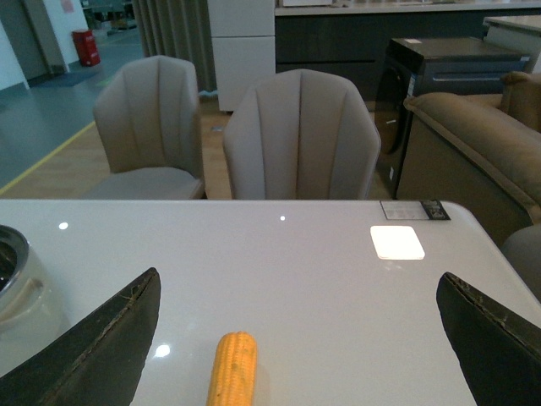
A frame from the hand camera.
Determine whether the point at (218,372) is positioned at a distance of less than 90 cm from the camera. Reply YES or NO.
YES
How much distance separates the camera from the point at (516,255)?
Depth: 60.7 cm.
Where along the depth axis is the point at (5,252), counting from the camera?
About 45.6 cm from the camera.
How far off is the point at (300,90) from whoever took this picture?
The depth is 100.0 cm.
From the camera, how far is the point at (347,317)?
It's 50.9 cm away.
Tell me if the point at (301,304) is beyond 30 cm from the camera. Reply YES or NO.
YES
